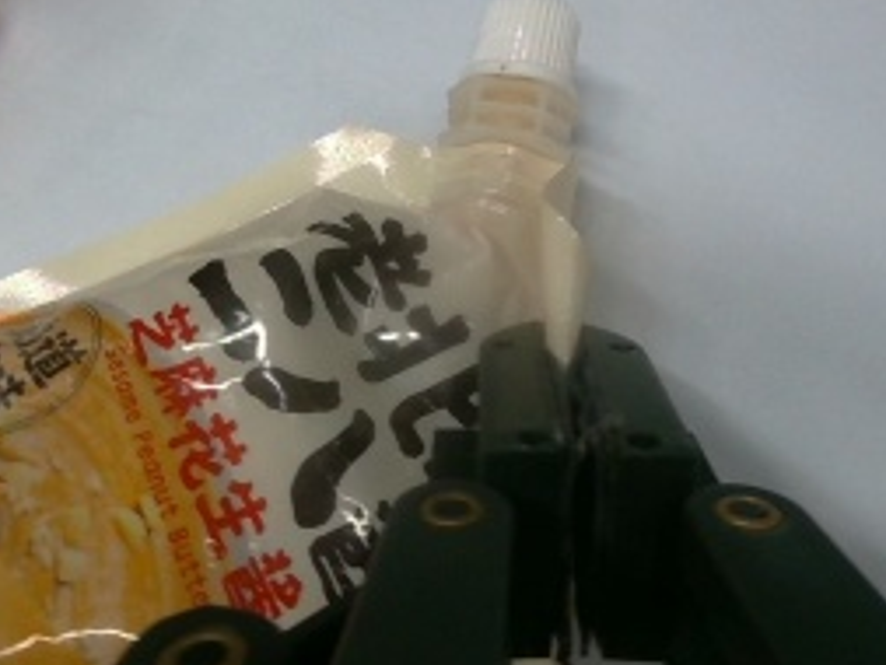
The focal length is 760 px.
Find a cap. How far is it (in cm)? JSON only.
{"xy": [527, 33], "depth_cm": 12.2}
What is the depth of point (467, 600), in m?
0.059
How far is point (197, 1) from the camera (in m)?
0.163
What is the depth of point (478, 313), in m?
0.102
